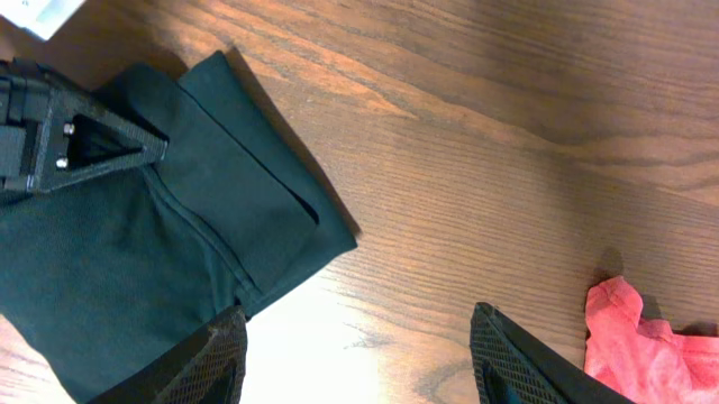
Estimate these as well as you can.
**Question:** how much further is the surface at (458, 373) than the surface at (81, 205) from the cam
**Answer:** about 2.2 inches

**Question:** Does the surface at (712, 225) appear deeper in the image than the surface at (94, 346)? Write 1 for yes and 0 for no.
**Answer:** 1

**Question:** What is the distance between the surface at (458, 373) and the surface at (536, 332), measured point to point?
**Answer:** about 2.9 inches

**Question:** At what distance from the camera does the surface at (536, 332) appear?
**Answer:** about 12.2 inches

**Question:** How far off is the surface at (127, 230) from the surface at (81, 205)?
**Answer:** about 1.3 inches

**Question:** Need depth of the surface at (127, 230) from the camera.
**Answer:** about 10.4 inches

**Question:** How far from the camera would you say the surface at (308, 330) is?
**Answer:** about 11.6 inches

